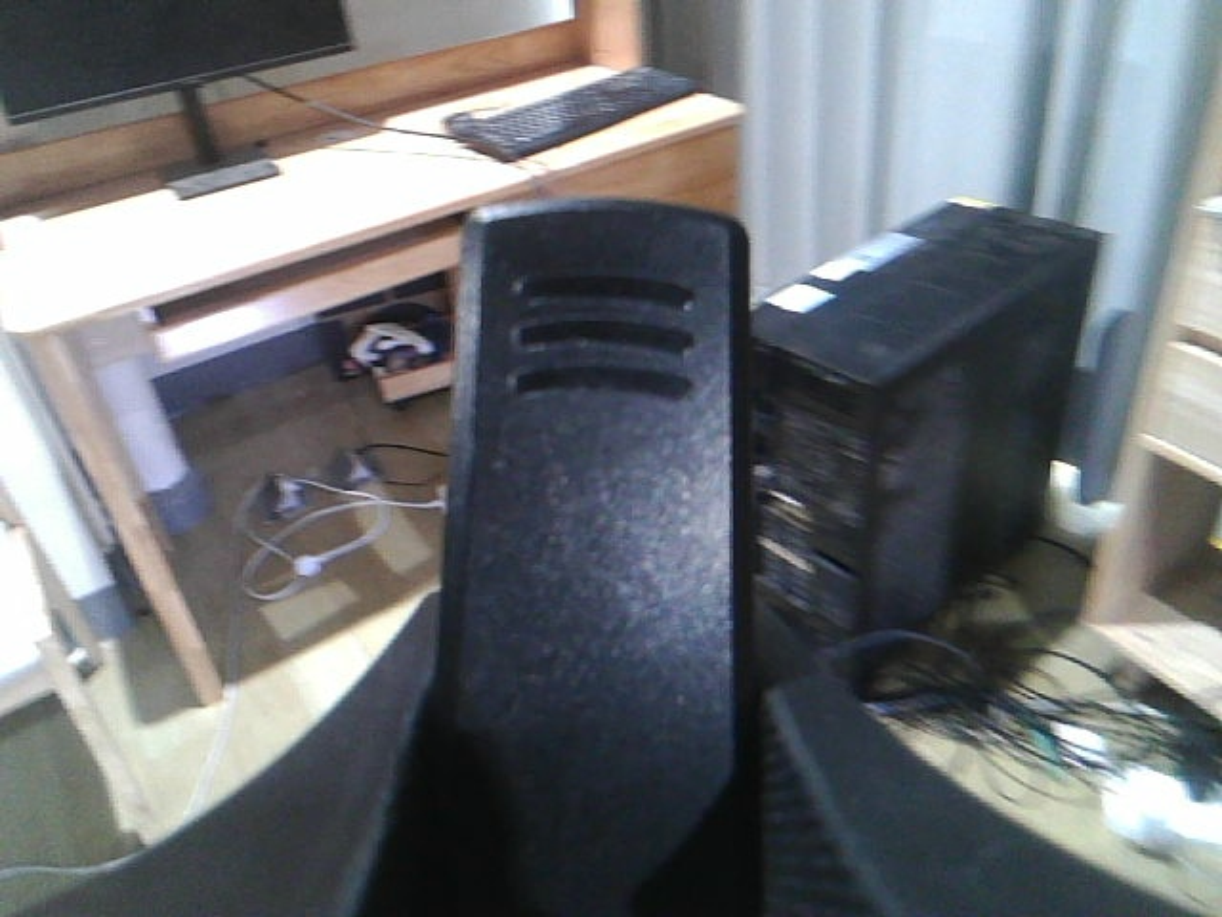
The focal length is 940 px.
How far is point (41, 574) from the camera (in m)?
1.24
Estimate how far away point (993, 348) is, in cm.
125.5
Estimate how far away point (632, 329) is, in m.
0.11
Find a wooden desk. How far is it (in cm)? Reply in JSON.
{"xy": [289, 230], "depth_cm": 128.8}
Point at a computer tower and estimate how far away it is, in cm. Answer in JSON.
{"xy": [936, 423], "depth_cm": 123.6}
